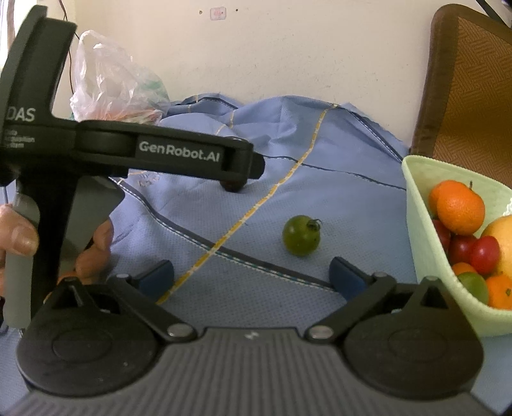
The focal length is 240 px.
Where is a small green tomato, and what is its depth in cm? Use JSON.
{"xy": [301, 236], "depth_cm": 15.1}
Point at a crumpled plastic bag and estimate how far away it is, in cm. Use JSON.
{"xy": [112, 83], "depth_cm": 36.5}
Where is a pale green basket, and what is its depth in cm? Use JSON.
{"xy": [416, 198], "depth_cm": 12.8}
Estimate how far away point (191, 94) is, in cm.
45.5
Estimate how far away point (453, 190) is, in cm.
12.4
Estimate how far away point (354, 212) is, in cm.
20.3
